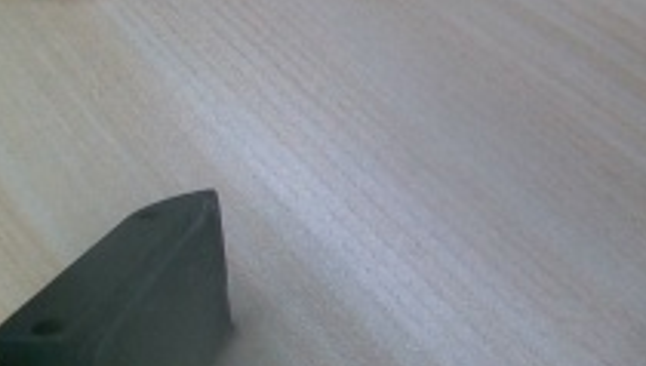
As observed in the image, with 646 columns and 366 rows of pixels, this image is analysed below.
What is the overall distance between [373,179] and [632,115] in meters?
0.048

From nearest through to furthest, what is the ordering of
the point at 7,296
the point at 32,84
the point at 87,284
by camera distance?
the point at 87,284, the point at 7,296, the point at 32,84

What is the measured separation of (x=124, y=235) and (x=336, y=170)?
45 millimetres

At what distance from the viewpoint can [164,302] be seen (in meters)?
0.076

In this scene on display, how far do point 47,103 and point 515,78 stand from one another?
0.087m

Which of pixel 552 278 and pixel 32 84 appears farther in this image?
pixel 32 84

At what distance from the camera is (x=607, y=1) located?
0.126 m

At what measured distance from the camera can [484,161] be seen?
114 mm

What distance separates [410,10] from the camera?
13.3 centimetres

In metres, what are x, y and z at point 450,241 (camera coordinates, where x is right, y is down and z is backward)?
(0.021, 0.010, -0.108)

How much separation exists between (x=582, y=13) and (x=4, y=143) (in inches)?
4.36

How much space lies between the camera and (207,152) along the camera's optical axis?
124 mm

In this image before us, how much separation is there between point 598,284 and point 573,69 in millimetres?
43

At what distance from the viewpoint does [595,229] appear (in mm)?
104

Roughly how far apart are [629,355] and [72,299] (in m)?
0.075

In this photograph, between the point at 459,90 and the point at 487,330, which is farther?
the point at 459,90

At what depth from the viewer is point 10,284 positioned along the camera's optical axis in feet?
0.384

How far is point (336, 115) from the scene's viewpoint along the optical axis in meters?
0.123

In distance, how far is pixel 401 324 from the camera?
0.103 m

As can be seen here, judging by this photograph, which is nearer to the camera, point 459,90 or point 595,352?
point 595,352

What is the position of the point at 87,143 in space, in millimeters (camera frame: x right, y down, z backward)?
(-41, -7, -128)

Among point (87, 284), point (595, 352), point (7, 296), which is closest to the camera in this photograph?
point (87, 284)

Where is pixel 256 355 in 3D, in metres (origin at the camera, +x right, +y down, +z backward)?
(-0.009, 0.026, -0.104)
